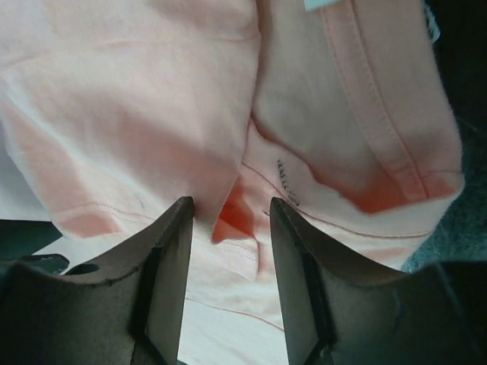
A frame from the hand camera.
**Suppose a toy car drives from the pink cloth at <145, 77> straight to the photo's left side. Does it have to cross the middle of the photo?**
no

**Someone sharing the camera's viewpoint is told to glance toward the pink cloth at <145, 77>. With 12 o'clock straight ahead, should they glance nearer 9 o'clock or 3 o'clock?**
9 o'clock

